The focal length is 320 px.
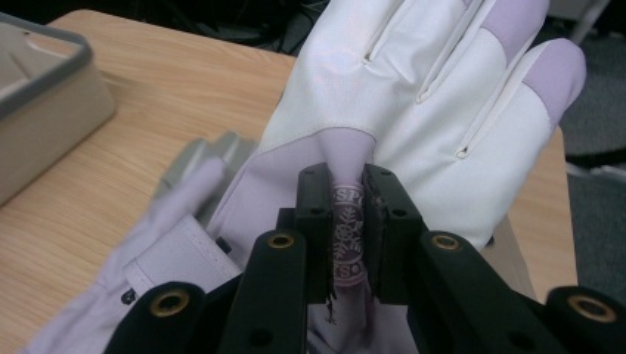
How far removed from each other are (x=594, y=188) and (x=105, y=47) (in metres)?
1.424

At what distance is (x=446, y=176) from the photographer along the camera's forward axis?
0.143 meters

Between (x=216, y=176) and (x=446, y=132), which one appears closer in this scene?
(x=446, y=132)

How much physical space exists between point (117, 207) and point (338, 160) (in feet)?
0.982

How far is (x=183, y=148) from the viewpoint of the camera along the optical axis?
0.360 metres

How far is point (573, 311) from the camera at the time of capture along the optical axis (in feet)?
0.171

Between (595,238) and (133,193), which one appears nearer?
(133,193)

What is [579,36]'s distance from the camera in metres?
1.252

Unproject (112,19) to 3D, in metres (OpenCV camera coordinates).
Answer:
(-0.349, -0.274, 0.556)

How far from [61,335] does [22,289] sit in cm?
6.3

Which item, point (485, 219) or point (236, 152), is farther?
point (236, 152)

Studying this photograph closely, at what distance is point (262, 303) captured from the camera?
0.171 ft

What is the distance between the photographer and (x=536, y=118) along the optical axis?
162mm

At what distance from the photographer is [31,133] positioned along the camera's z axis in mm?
316

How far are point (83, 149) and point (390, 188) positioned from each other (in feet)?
1.311

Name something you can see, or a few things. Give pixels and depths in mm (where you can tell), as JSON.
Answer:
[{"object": "white-and-lilac work glove", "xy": [414, 96]}, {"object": "bin", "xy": [46, 96], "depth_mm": 315}]

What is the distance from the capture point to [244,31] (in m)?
1.647

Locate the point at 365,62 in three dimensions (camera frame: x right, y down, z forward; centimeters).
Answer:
(2.1, -4.5, 12.6)
